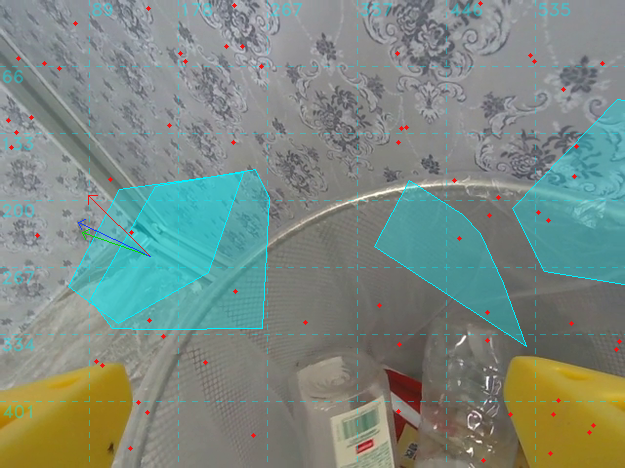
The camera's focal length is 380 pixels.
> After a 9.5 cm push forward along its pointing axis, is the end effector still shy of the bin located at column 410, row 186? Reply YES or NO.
YES.
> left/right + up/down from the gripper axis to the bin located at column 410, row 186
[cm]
5.1 cm right and 0.8 cm up.
